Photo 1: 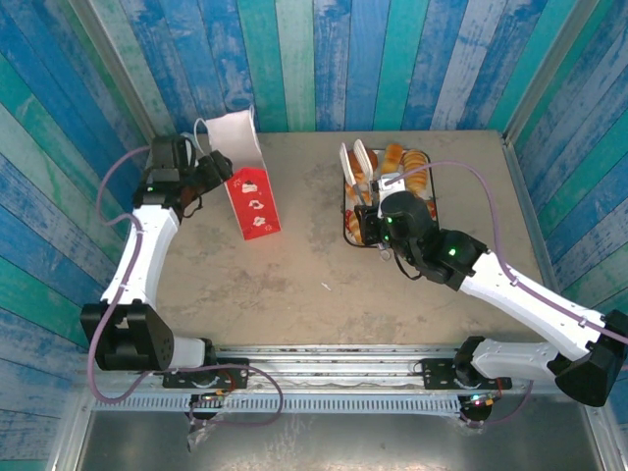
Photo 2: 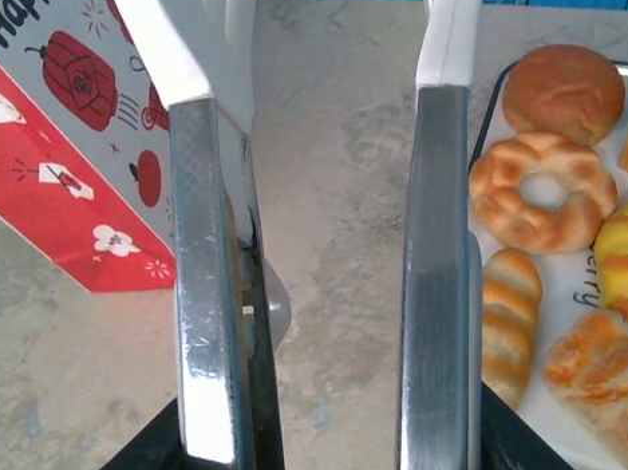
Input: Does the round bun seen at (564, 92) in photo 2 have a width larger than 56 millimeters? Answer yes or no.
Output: Yes
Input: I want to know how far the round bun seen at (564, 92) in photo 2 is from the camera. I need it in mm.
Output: Roughly 407 millimeters
